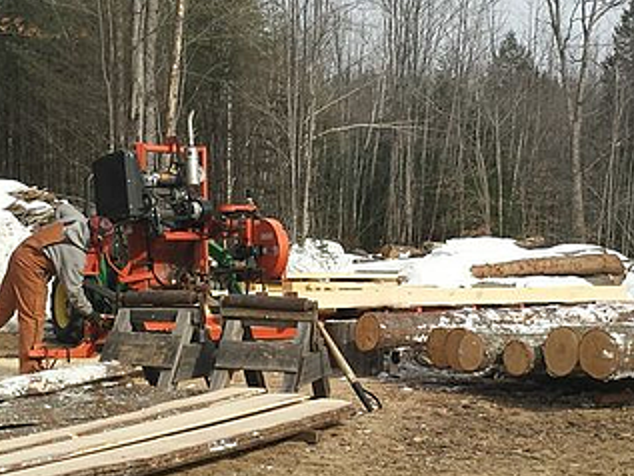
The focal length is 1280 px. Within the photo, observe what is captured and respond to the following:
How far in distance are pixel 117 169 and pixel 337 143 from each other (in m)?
26.7

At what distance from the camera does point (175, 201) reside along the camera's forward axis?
11886 mm

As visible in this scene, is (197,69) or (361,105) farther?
(361,105)

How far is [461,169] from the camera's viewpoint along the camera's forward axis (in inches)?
1491

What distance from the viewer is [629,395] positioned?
10576 mm

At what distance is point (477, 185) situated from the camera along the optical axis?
38.0 m

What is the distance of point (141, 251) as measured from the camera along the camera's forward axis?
12.1 m

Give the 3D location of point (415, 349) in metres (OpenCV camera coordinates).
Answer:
(0.91, 1.04, 11.91)

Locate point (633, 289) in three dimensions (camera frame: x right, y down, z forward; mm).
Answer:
(5489, 885, 22157)

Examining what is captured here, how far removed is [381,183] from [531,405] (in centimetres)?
2846

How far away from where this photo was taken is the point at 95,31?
97.1ft

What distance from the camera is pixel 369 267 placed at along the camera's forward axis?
2373 cm

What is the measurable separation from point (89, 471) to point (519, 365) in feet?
15.6

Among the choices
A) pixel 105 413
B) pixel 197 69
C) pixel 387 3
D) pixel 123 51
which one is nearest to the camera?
pixel 105 413

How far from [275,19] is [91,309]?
2162 centimetres

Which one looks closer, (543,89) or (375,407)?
(375,407)

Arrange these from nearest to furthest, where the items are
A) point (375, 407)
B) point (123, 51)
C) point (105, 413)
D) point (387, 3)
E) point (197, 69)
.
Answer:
point (105, 413)
point (375, 407)
point (123, 51)
point (197, 69)
point (387, 3)

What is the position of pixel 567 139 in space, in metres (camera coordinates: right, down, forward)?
(8.45, -3.35, 43.10)

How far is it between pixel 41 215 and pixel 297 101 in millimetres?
9812

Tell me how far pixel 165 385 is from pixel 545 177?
3277cm

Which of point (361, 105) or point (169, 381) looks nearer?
point (169, 381)

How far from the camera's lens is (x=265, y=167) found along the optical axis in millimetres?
33557

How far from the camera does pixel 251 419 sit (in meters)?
8.31
